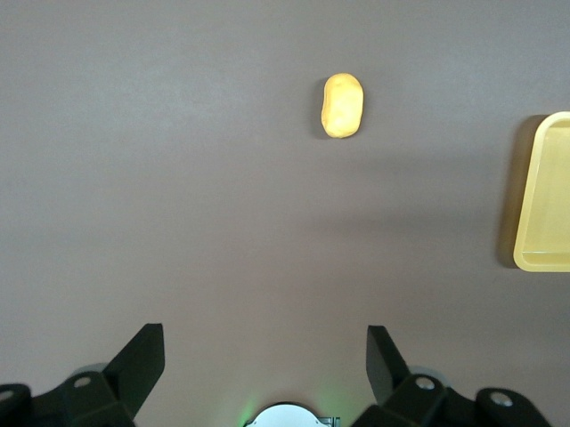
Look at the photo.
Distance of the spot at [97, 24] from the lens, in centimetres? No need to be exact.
51
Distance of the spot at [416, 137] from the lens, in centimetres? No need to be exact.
54
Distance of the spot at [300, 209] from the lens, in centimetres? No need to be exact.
58
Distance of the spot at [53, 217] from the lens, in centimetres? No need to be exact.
59
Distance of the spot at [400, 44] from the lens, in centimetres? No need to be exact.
51
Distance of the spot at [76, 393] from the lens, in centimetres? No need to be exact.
10
